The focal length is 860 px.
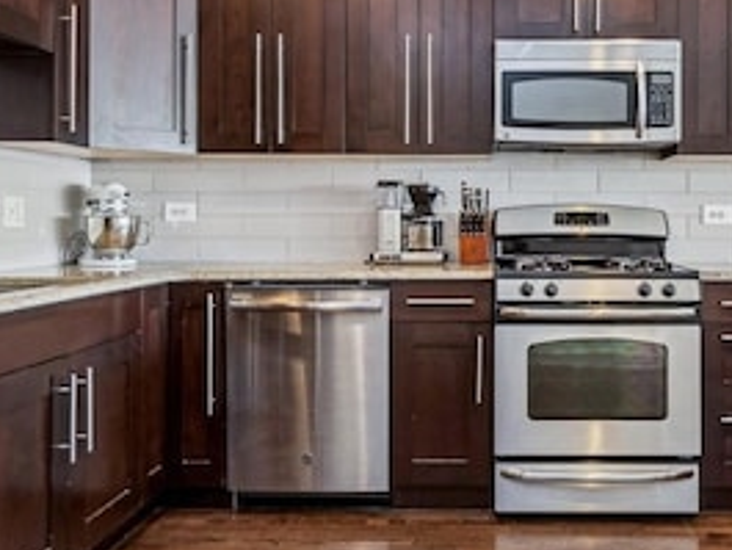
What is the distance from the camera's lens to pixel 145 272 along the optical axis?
3.20 meters

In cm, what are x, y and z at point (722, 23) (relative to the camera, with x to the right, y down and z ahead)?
(139, -99, 313)

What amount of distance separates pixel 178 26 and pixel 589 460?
2.25 meters

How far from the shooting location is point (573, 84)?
3186 millimetres

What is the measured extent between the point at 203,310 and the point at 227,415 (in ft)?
1.28

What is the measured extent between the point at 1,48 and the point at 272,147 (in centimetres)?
97

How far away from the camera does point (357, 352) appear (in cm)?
315

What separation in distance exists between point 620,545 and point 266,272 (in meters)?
1.56

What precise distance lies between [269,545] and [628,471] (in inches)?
49.3

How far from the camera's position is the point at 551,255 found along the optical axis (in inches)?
136

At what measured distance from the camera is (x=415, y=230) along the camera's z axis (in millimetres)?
3552

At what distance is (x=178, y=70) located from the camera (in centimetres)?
340

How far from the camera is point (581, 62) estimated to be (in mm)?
3174

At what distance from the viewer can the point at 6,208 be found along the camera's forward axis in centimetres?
322

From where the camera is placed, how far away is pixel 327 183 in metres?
3.73

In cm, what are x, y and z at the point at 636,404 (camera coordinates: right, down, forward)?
(98, 47, 300)

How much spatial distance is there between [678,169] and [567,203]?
1.62 ft

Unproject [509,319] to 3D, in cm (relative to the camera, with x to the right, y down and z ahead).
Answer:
(52, 16, 305)
